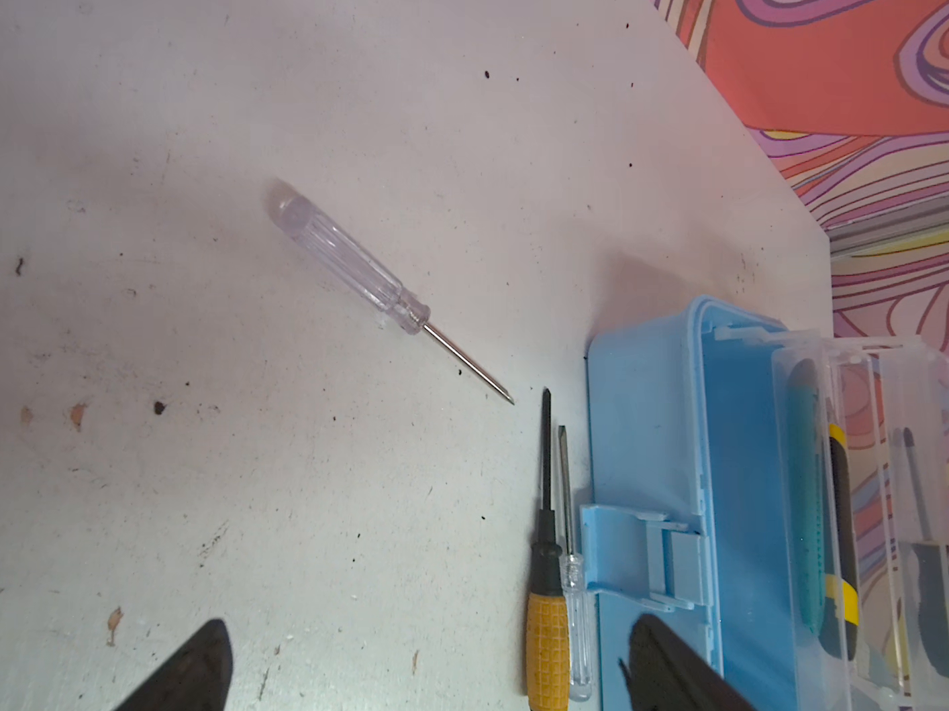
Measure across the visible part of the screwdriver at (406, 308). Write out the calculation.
Real span: about 14.4 cm
Opposite edges: (280, 203), (509, 394)
Span in the image = sqrt((509 - 280)^2 + (394 - 203)^2) = 298 px
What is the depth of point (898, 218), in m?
0.640
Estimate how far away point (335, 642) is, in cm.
18.6
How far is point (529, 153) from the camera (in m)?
0.282
